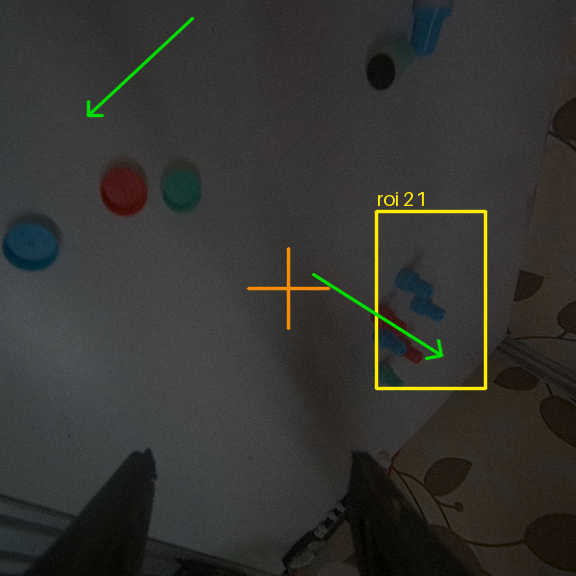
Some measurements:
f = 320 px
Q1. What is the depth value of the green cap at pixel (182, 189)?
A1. About 8.5 in

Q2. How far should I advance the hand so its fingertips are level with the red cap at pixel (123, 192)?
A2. About 5.4 in

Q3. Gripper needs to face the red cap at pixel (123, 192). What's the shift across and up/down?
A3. Left by 3.0 in, up by 1.9 in

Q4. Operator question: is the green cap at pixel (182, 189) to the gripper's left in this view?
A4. Yep

